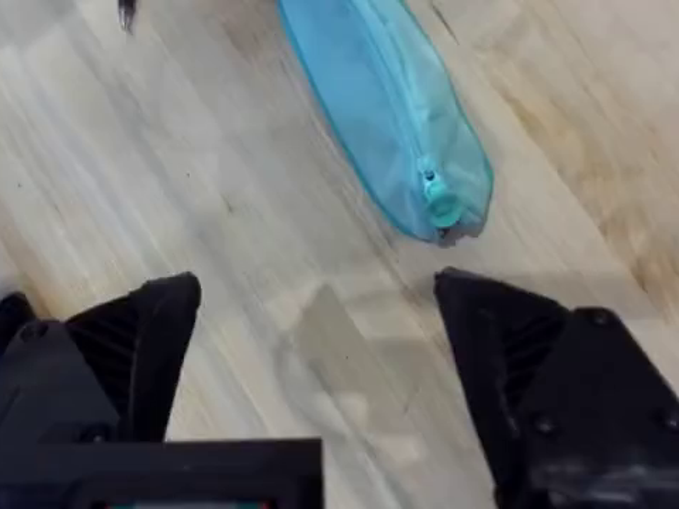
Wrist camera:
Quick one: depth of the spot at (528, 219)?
14.5 in
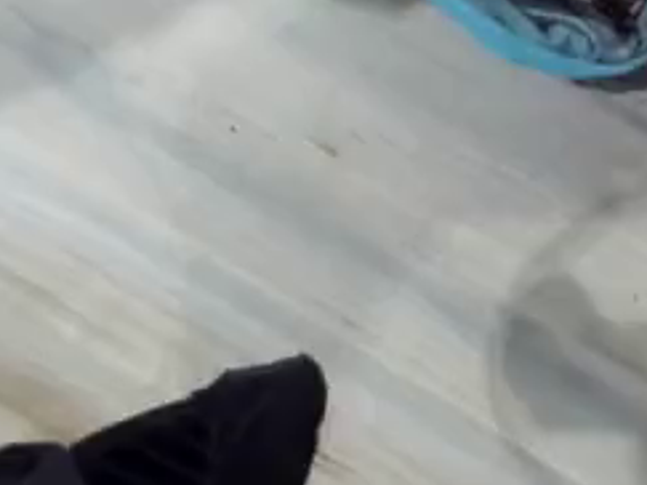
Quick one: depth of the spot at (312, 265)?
17.5 in
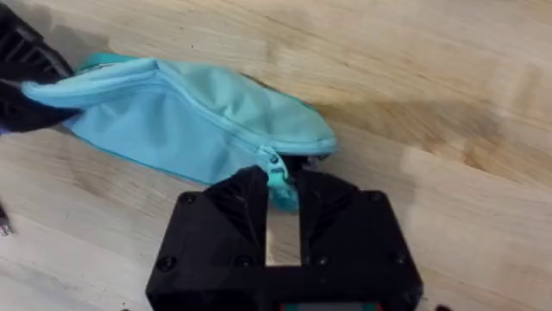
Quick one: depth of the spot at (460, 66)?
10.0 in
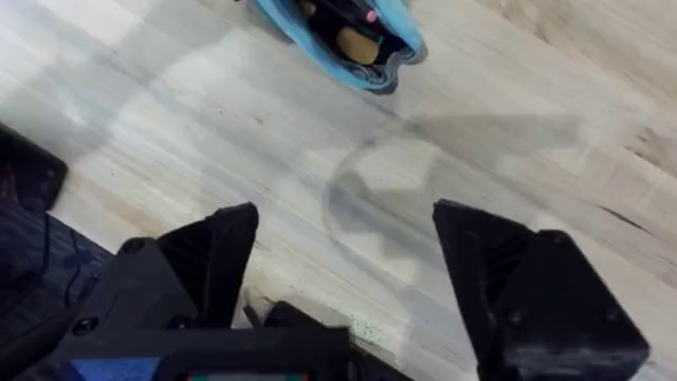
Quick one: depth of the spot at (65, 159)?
18.2 in
